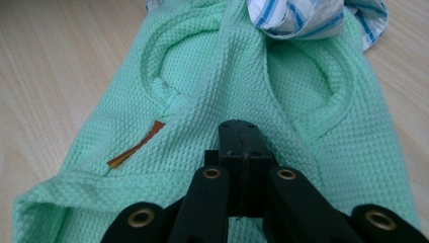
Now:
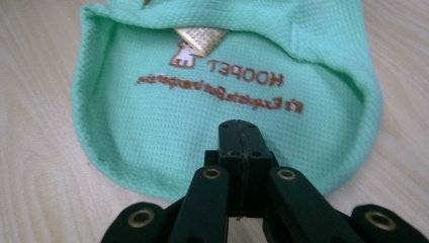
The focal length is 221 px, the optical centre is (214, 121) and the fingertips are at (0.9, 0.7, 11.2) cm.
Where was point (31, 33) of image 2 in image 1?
[34, 69]
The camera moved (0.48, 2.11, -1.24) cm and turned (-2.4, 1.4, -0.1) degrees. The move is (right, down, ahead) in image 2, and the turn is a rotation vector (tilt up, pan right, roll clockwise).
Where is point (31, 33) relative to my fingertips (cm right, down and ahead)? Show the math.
Match in image 1: (34, 69)
Lens distortion: small
Without the rotation = (34, 69) rotated by (2.4, -1.4, 0.1) degrees = (23, 58)
Disparity in y = 58 - 33 = 25 px
Pixels from centre = 58 - 121 = -63 px
Depth = (focal length * move down - pixels from centre * move ahead) / disparity = (221 * 2.11 - (-63) * (-1.24)) / 25 = (466.31 - 78.12) / 25 = 388.19 / 25 = 15.5 cm
Right of the camera = (x - centre x) * depth / focal length = (31 - 214) * 15.5 / 221 = -12.8 cm
Down from the camera = (y - centre y) * depth / focal length = (33 - 121) * 15.5 / 221 = -6.2 cm
From the fingertips = (right, down, depth) - fingertips = (-12.8, -6.2, 15.5) - (0.9, 0.7, 11.2) = (-13.7, -6.9, 4.3) cm
Between the fingers? no
